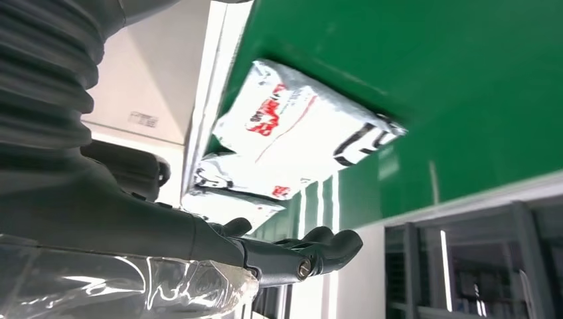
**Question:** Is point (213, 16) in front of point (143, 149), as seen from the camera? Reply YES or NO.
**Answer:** YES.

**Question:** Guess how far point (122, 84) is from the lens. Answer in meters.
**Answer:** 0.77 meters.

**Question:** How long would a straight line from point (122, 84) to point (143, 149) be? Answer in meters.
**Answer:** 0.19 meters.

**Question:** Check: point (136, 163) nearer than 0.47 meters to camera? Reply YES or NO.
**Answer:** NO.

